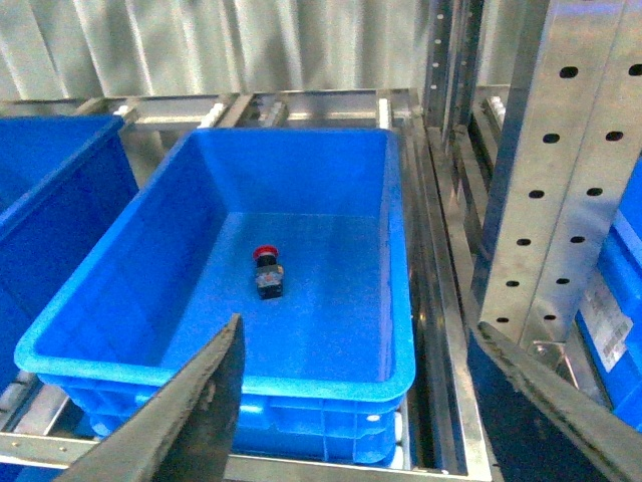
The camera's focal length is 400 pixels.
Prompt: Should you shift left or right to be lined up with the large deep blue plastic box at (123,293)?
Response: Left.

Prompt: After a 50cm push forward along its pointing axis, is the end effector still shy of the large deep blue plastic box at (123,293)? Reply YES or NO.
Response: NO.

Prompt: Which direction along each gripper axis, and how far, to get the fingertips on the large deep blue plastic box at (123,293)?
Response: Left by 23.9cm, down by 21.0cm, forward by 29.6cm.

